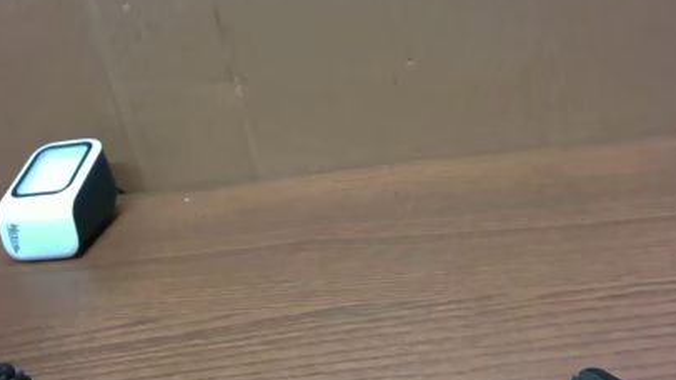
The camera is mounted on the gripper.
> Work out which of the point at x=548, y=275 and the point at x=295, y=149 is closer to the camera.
It looks like the point at x=548, y=275 is nearer.
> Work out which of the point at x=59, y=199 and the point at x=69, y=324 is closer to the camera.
It looks like the point at x=69, y=324 is nearer.
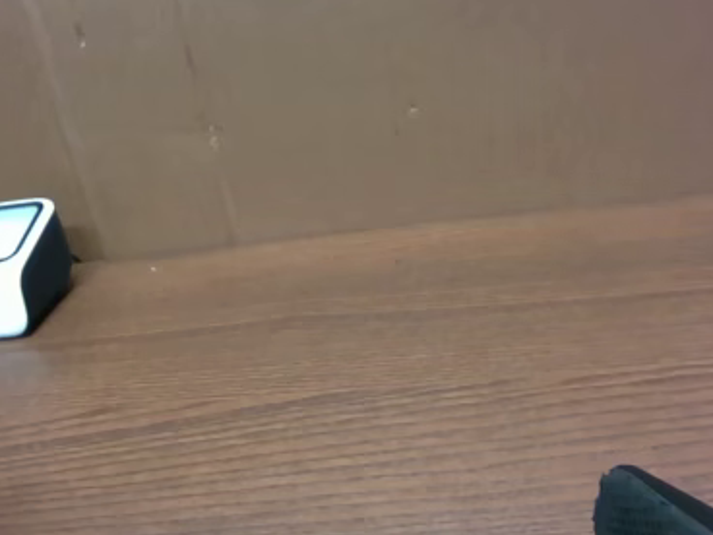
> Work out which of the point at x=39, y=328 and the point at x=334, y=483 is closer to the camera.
It looks like the point at x=334, y=483 is nearer.
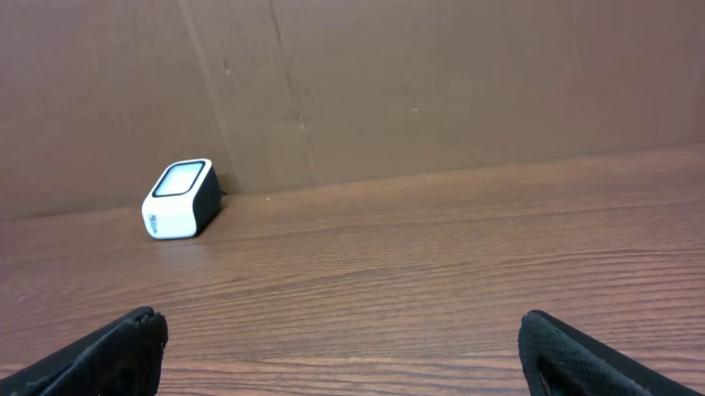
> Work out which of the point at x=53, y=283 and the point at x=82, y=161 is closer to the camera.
It looks like the point at x=53, y=283 is nearer.
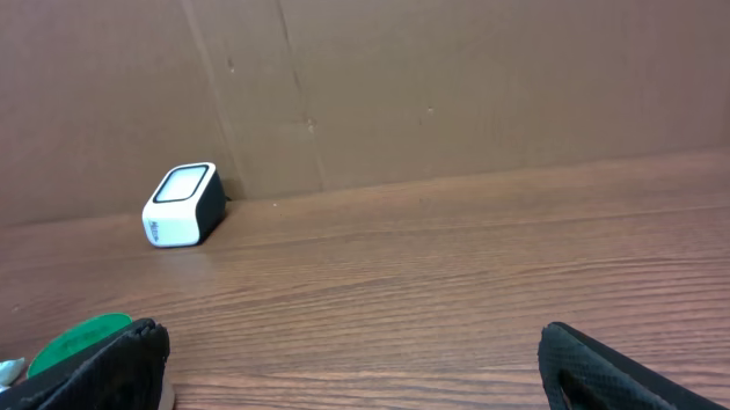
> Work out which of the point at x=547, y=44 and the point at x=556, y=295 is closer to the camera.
It looks like the point at x=556, y=295 is nearer.
